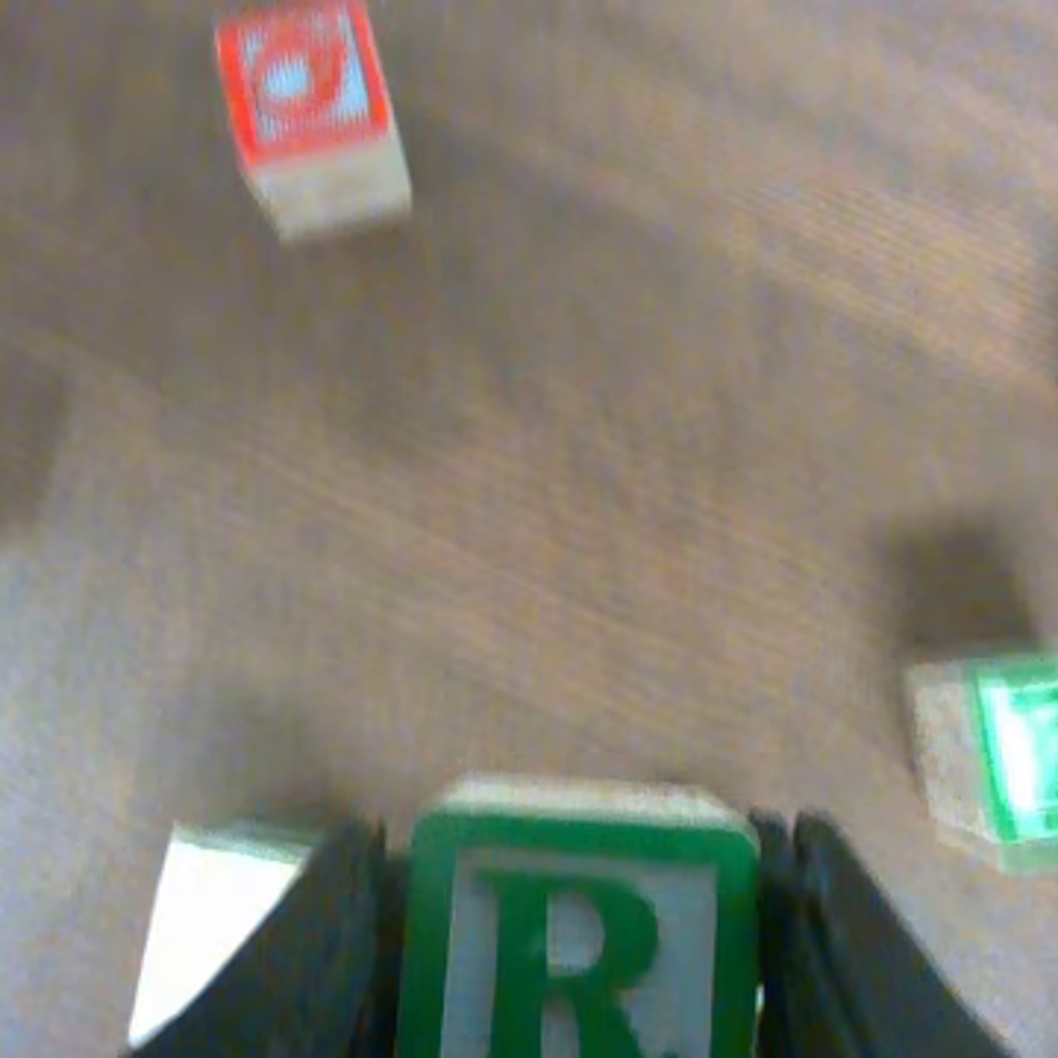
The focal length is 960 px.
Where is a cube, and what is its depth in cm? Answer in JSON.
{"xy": [298, 60], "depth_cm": 19.1}
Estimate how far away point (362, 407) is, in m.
0.213
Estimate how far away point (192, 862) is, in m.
0.171
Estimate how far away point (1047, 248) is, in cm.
21.7
